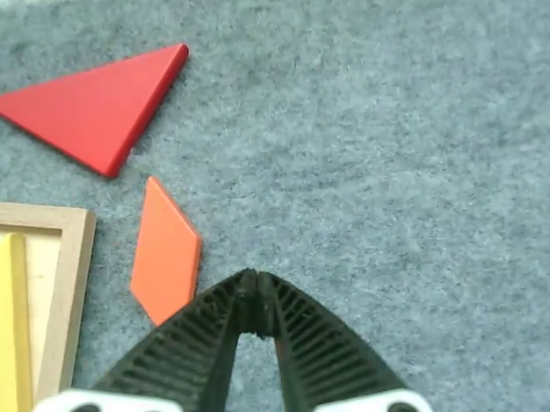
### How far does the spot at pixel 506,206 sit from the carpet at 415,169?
Just about 0.041 m.

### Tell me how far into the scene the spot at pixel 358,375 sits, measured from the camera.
Somewhere near 0.085 m.

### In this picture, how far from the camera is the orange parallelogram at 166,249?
I'd say 0.173 m.

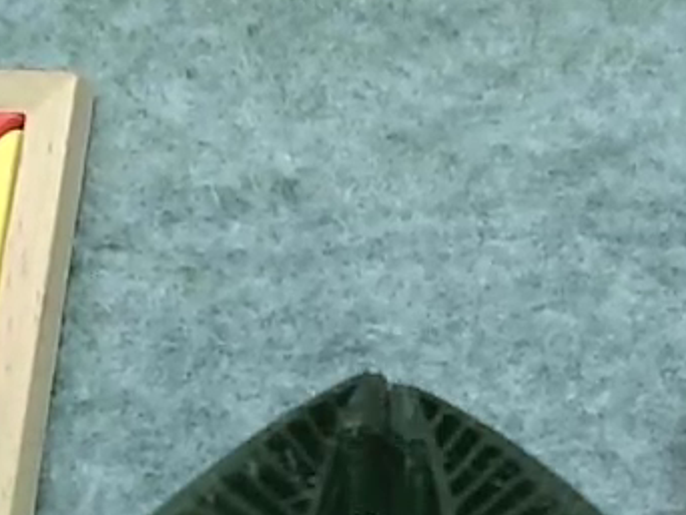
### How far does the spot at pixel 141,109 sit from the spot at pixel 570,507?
Just about 0.133 m.

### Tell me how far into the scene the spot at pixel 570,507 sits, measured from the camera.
Somewhere near 0.097 m.

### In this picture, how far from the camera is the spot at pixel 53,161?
I'd say 0.186 m.

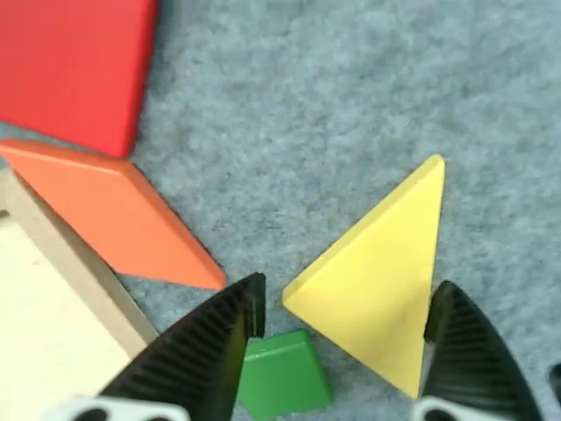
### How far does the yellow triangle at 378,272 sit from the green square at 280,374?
Just about 0.057 m.

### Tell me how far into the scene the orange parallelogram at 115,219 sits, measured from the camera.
Somewhere near 0.121 m.

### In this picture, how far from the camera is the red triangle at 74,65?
I'd say 0.100 m.

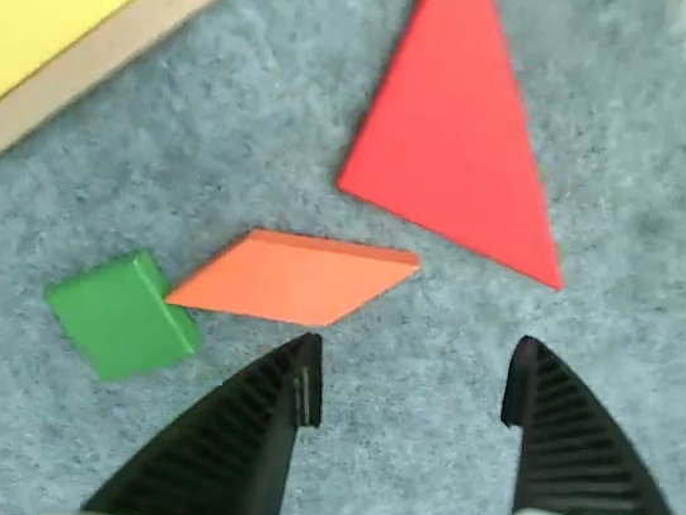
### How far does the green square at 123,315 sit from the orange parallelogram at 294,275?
Just about 0.055 m.

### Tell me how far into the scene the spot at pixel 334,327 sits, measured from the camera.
Somewhere near 0.181 m.

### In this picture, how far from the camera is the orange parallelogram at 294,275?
I'd say 0.166 m.

